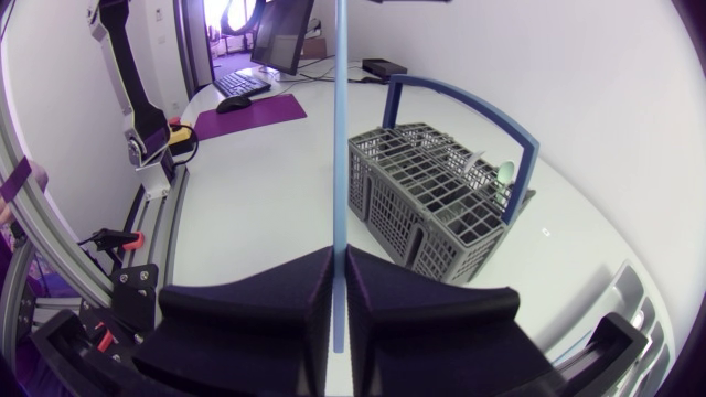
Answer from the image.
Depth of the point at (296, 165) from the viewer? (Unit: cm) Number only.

50.1

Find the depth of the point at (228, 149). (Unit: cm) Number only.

56.4

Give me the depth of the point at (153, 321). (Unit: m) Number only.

0.194

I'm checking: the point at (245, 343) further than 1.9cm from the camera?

Yes.

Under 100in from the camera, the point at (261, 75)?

Yes.

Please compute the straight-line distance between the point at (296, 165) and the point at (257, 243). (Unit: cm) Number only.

19.9

